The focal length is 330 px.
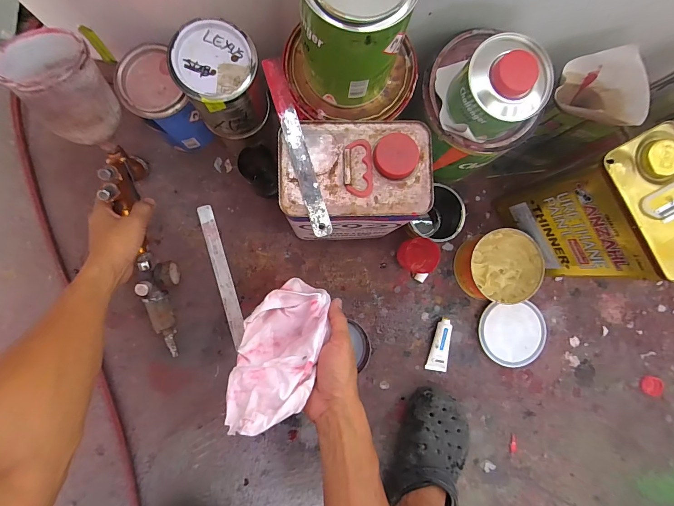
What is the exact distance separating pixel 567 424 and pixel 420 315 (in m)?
0.34

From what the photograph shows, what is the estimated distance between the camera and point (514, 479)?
23.53 inches

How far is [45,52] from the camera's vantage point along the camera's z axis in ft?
1.36

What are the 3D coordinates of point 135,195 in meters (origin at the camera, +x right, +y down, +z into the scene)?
(-0.322, -0.091, 0.535)

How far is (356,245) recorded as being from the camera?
0.61 metres

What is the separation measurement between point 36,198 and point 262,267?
0.41 m

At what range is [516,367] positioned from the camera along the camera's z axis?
0.61 metres

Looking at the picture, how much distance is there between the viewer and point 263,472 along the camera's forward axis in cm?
57.3

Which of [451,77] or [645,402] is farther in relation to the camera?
[645,402]

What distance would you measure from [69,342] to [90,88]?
0.29 m

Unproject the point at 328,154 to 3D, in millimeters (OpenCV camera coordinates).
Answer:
(-9, -108, 365)

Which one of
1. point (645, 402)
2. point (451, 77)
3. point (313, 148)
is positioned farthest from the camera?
point (645, 402)

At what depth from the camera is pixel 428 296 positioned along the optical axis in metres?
0.61

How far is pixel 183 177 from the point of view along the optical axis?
595mm

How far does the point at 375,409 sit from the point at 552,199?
0.44 m

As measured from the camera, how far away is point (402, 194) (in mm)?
367

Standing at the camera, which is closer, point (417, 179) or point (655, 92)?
point (417, 179)

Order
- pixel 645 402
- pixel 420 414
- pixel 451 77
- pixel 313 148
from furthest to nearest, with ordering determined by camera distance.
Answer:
pixel 645 402
pixel 420 414
pixel 451 77
pixel 313 148

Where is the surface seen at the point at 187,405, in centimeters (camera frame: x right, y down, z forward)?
(-25.8, 26.3, 57.8)

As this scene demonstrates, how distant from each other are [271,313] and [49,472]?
248mm

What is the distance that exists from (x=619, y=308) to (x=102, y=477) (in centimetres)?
96.9

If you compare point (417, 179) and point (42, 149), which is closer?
point (417, 179)

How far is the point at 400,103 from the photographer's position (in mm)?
415
